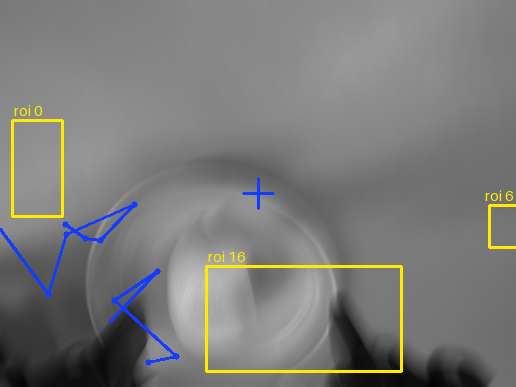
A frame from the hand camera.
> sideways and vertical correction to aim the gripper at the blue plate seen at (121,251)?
Left by 100 millimeters, up by 4 millimeters.
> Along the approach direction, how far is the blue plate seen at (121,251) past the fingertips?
89 millimeters.
